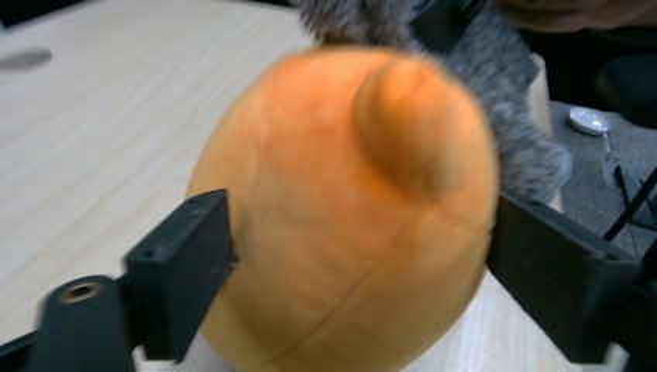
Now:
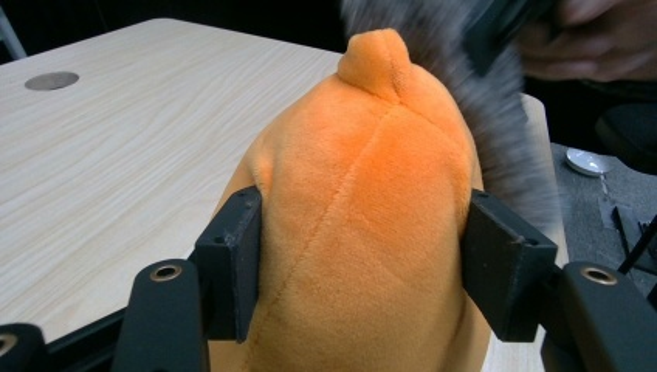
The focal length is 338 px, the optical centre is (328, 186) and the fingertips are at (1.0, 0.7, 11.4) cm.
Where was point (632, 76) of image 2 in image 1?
[637, 22]
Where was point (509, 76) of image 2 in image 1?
[493, 36]
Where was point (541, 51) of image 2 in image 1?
[529, 3]
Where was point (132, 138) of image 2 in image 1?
[111, 116]
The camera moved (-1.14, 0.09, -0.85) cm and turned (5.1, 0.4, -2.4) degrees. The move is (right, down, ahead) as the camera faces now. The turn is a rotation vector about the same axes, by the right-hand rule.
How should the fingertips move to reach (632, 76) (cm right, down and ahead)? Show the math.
Same point in image 1: (637, 22)
Lens distortion: small
Without the rotation = (637, 22) rotated by (-5.1, -0.4, 2.4) degrees = (627, 71)
Disparity in x = 627 - 632 = -5 px, too small to triangulate
Depth ≈ 21.2 cm
Right of the camera ≈ 19.3 cm
Down from the camera ≈ -7.0 cm
Offset = (right, down, depth) - fingertips = (19.3, -7.0, 21.2) - (1.0, 0.7, 11.4) = (18.3, -7.7, 9.8) cm
Between the fingers? no
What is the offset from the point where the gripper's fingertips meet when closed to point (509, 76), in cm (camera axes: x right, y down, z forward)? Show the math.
Same point in image 1: (493, 36)
Lens distortion: small
Without the rotation = (493, 36) rotated by (-5.1, -0.4, 2.4) degrees = (490, 78)
Disparity in x = 490 - 509 = -19 px
Pixels from centre = 490 - 328 = 162 px
Depth = (focal length × move right - pixels from centre × move ahead) / disparity = (338 × (-1.14) - 162 × (-0.85)) / (-19) = (-385.32 - (-137.7)) / (-19) = -247.62 / (-19) = 13.0 cm
Right of the camera = (x - centre x) × depth / focal length = (509 - 328) × 13.0 / 338 = 7.0 cm
Down from the camera = (y - centre y) × depth / focal length = (76 - 186) × 13.0 / 338 = -4.2 cm
Offset = (right, down, depth) - fingertips = (7.0, -4.2, 13.0) - (1.0, 0.7, 11.4) = (6.0, -4.9, 1.6) cm
Between the fingers? no
